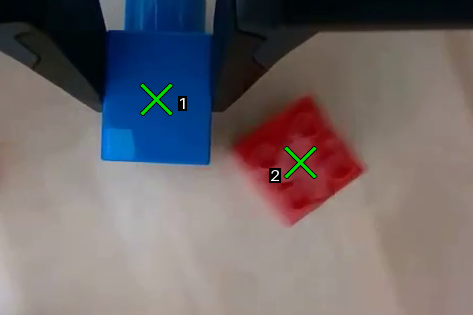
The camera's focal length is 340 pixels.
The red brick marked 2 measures 3cm across.
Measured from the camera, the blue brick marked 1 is 9cm away.
